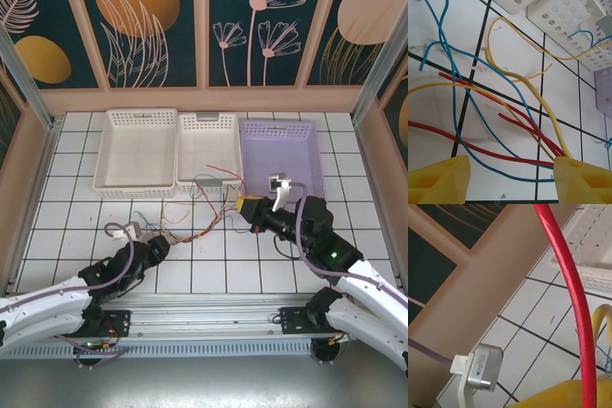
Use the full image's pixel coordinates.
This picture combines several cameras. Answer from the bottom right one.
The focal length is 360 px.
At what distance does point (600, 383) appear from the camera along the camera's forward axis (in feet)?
0.280

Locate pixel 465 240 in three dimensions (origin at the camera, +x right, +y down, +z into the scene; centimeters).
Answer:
(-9.3, -14.3, 79.2)

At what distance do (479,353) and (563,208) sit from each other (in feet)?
1.968

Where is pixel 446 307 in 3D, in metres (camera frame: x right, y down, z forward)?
(-0.131, 0.002, 0.801)

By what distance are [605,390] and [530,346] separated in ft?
1.754

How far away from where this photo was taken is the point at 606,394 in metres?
0.081

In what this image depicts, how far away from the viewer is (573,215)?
78.5cm

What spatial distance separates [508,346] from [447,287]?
213mm

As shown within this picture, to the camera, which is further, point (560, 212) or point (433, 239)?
point (560, 212)

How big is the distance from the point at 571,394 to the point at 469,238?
29.11 inches

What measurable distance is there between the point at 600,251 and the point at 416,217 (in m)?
0.381

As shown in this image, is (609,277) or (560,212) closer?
(609,277)

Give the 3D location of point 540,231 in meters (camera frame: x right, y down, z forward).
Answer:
(0.074, -0.181, 0.857)

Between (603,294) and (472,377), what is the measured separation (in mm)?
271

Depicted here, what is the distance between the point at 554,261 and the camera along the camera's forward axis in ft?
2.345

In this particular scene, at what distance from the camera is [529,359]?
0.595 meters

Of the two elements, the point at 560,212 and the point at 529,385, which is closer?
the point at 529,385

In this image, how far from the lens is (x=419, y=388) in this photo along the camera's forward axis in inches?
31.85

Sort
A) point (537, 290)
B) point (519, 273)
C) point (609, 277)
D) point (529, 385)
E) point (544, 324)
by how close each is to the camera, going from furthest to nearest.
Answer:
point (519, 273)
point (537, 290)
point (544, 324)
point (529, 385)
point (609, 277)

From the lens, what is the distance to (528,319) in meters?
0.670

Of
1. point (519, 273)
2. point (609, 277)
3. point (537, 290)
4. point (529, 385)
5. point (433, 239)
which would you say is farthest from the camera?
point (519, 273)

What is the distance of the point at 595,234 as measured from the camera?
1.936 ft

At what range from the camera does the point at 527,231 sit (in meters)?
0.844
